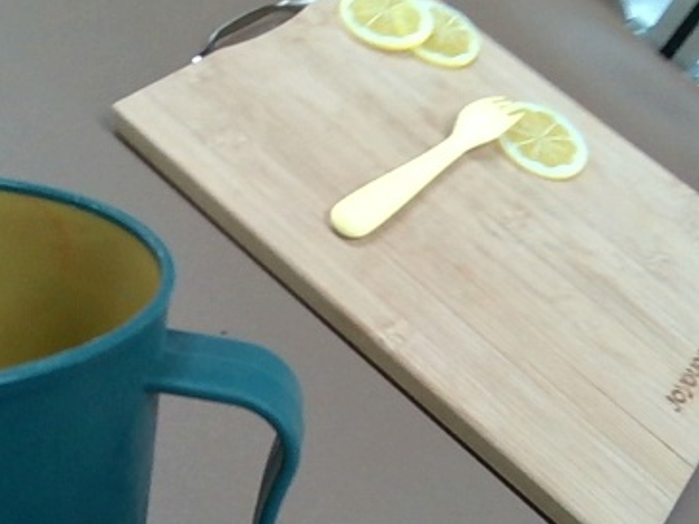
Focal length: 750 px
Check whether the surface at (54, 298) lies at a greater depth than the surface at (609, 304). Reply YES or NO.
NO
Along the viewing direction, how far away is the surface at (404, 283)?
around 14.3 inches
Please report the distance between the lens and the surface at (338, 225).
around 14.5 inches
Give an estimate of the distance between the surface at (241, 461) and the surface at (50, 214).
around 7.6 inches
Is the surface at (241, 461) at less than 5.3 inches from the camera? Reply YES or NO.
NO
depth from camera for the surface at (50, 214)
around 5.4 inches
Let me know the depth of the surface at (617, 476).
around 13.1 inches
